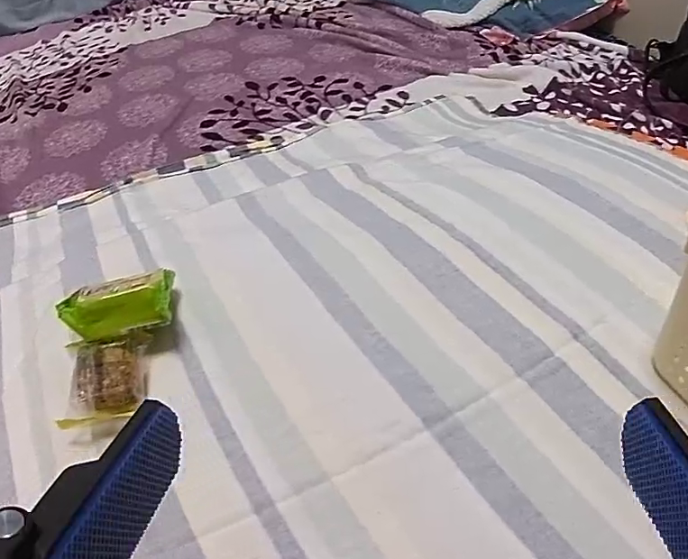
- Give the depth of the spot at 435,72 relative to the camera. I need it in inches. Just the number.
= 33
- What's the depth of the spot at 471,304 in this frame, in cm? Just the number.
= 35
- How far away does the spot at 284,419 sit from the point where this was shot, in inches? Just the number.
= 11
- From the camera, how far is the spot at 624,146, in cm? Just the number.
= 52
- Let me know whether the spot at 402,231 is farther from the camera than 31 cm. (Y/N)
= Y
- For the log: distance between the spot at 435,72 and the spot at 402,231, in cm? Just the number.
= 54
